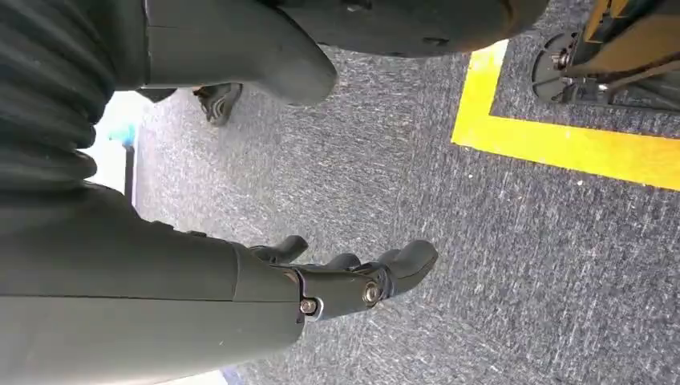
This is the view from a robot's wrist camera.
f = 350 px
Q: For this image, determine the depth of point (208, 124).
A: 134.9 cm.
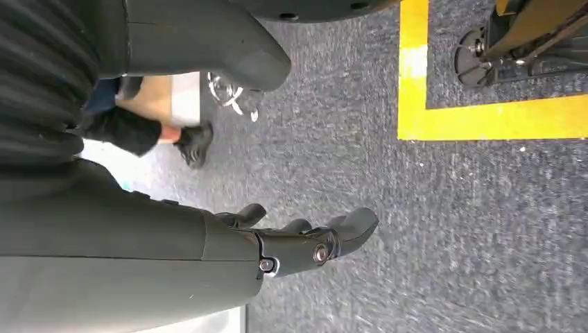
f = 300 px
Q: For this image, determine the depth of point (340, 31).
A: 71.1 cm.
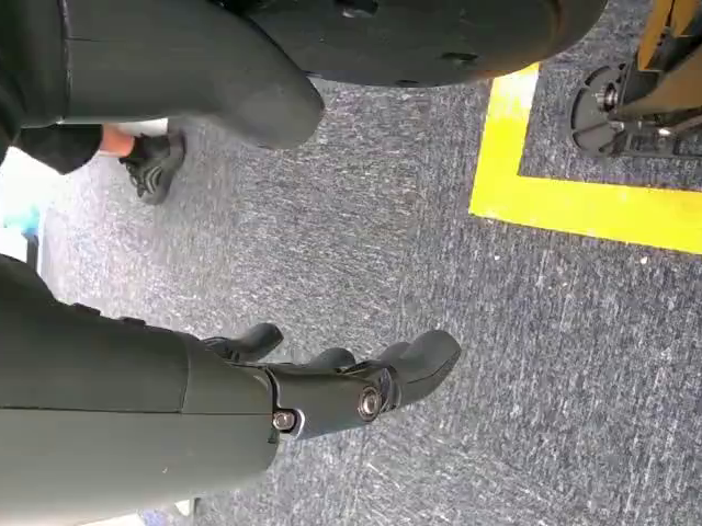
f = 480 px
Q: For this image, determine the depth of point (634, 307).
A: 52.8 cm.
